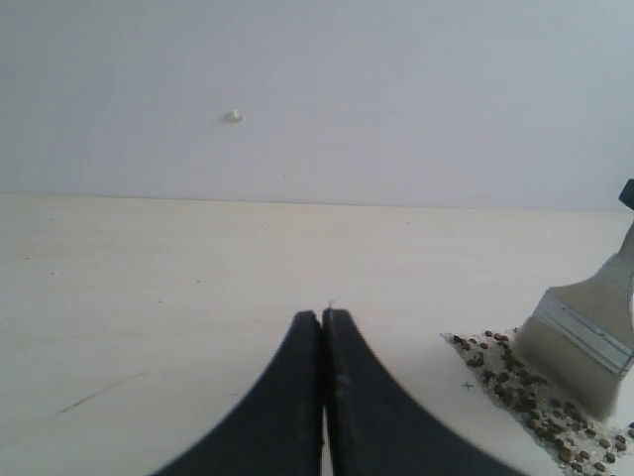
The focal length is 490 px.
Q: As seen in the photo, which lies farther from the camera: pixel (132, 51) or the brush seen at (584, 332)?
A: pixel (132, 51)
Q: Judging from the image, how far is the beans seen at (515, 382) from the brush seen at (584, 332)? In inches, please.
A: around 2.9 in
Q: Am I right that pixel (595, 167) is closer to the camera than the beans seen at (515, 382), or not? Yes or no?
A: no
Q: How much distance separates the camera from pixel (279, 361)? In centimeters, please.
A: around 9.1 cm
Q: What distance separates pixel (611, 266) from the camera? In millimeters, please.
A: around 402 mm
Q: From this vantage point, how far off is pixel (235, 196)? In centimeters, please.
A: around 71.4 cm
